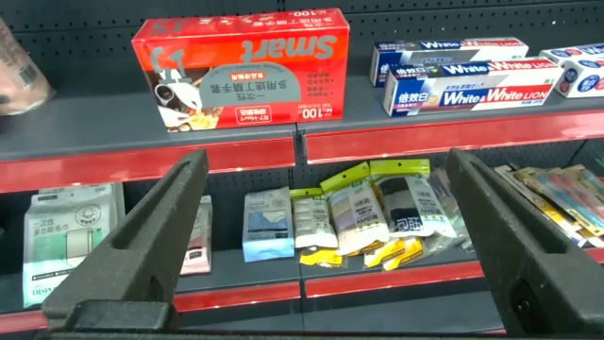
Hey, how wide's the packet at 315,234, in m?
0.091 m
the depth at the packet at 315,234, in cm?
77.0 cm
